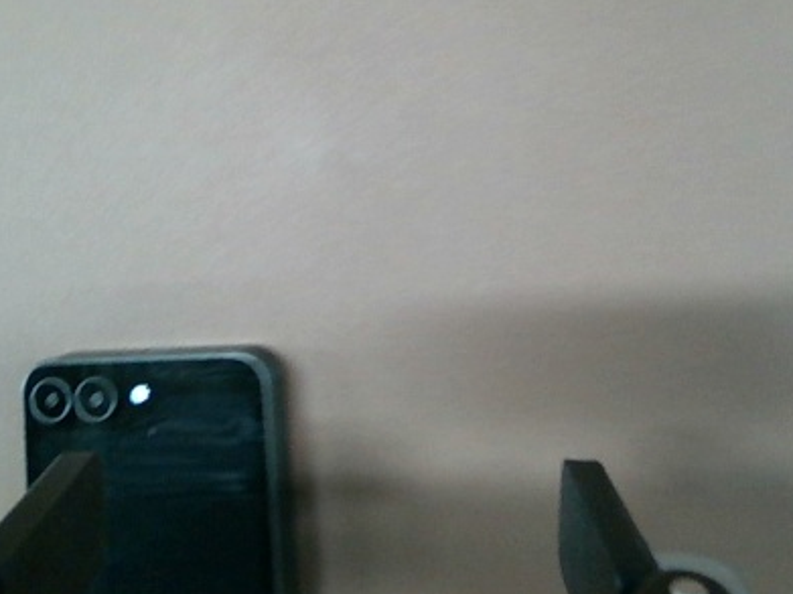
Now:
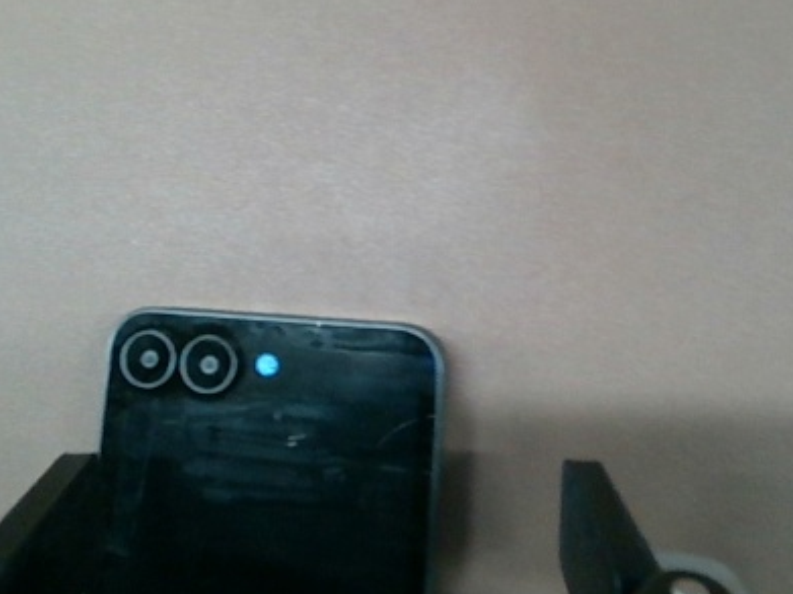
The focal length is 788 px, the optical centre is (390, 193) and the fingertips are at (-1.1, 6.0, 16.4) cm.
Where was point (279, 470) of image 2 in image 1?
[157, 471]
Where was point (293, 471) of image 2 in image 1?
[167, 471]
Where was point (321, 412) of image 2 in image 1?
[184, 425]
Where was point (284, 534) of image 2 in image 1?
[169, 519]
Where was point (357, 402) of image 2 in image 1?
[209, 414]
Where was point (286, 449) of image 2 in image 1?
[161, 455]
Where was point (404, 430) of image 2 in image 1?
[245, 432]
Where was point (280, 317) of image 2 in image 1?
[147, 354]
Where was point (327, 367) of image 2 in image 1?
[184, 391]
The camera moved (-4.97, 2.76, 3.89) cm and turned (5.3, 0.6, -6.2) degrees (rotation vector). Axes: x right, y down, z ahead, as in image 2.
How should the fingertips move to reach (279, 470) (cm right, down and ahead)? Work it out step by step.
Same point in image 1: (157, 471)
Lens distortion: small
Corrected for the turn = (157, 471) rotated by (-5.3, -0.6, 6.2) degrees = (105, 528)
Parallax in x = 105 - 279 = -174 px
Pixels from centre = 105 - 390 = -285 px
Depth = (focal length × move right - pixels from centre × move ahead) / parallax = (788 × (-4.97) - (-285) × 3.89) / (-174) = (-3916.36 - (-1108.65)) / (-174) = -2807.71 / (-174) = 16.1 cm
Right of the camera = (x - centre x) × depth / focal length = (279 - 390) × 16.1 / 788 = -2.3 cm
Down from the camera = (y - centre y) × depth / focal length = (470 - 193) × 16.1 / 788 = 5.7 cm
From the fingertips = (right, down, depth) - fingertips = (-2.3, 5.7, 16.1) - (-1.1, 6.0, 16.4) = (-1.2, -0.3, -0.3) cm
Between the fingers? yes
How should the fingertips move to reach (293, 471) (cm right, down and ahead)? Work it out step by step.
Same point in image 1: (167, 471)
Lens distortion: small
Corrected for the turn = (167, 471) rotated by (-5.3, -0.6, 6.2) degrees = (116, 529)
Parallax in x = 116 - 293 = -177 px
Pixels from centre = 116 - 390 = -274 px
Depth = (focal length × move right - pixels from centre × move ahead) / parallax = (788 × (-4.97) - (-274) × 3.89) / (-177) = (-3916.36 - (-1065.86)) / (-177) = -2850.5 / (-177) = 16.1 cm
Right of the camera = (x - centre x) × depth / focal length = (293 - 390) × 16.1 / 788 = -2.0 cm
Down from the camera = (y - centre y) × depth / focal length = (471 - 193) × 16.1 / 788 = 5.7 cm
From the fingertips = (right, down, depth) - fingertips = (-2.0, 5.7, 16.1) - (-1.1, 6.0, 16.4) = (-0.9, -0.3, -0.3) cm
Between the fingers? yes
